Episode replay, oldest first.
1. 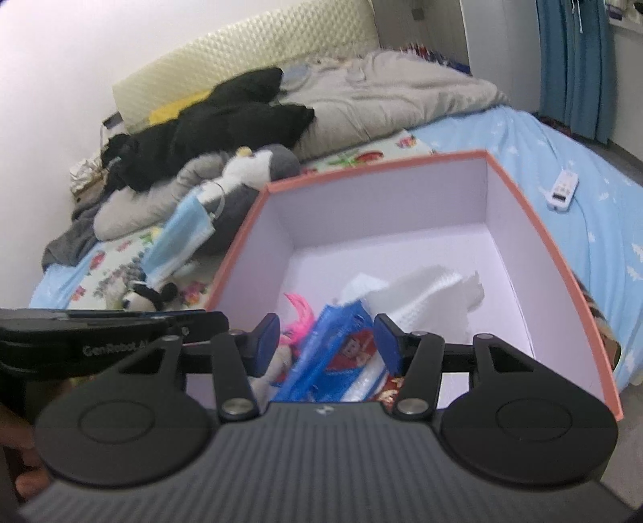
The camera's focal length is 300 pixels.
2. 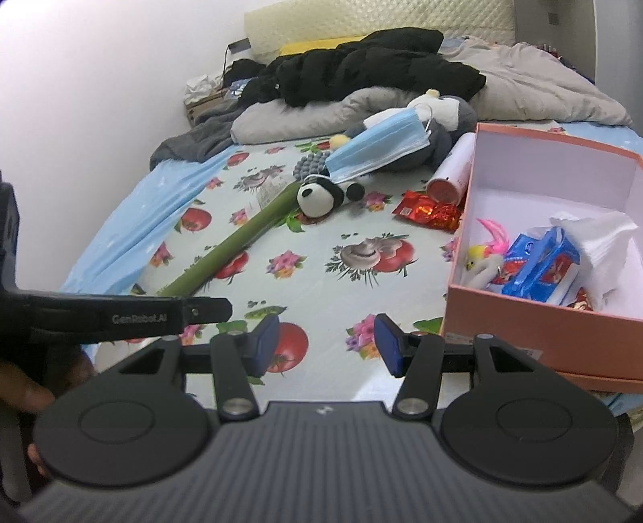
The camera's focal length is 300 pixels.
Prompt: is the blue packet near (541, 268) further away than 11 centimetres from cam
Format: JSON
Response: {"answer": true}

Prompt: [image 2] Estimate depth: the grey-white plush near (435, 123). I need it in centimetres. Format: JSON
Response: {"answer_cm": 50.3}

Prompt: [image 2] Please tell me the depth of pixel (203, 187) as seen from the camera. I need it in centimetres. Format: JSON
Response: {"answer_cm": 67.2}

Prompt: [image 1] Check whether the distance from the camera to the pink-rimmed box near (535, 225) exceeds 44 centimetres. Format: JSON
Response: {"answer": false}

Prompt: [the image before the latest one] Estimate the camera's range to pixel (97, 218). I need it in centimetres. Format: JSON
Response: {"answer_cm": 74.6}

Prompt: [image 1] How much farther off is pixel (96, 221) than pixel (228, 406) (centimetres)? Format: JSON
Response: {"answer_cm": 67.9}

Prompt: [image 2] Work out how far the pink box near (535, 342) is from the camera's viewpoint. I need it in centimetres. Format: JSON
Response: {"answer_cm": 18.8}

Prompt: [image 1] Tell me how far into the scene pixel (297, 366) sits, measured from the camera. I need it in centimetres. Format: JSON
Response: {"answer_cm": 24.5}

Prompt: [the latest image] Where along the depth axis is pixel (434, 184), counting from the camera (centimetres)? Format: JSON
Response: {"answer_cm": 43.7}

